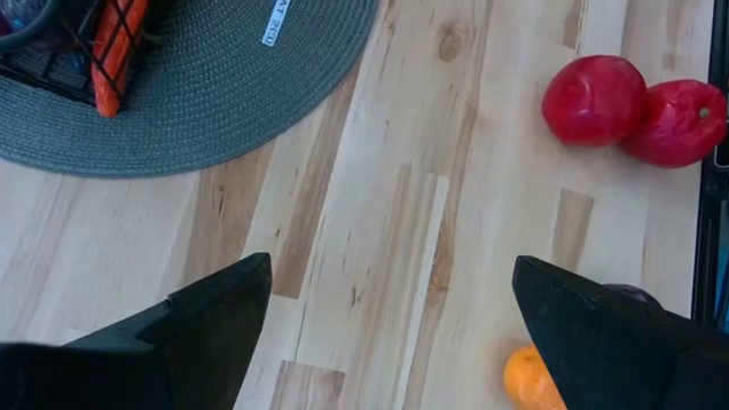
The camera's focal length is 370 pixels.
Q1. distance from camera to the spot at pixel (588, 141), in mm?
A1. 278 millimeters

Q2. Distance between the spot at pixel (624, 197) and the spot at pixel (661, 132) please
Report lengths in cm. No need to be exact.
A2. 6 centimeters

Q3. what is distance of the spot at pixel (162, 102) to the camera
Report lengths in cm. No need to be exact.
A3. 25 centimeters

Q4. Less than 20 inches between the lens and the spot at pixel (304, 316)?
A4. Yes

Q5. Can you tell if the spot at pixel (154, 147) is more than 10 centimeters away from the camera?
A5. Yes

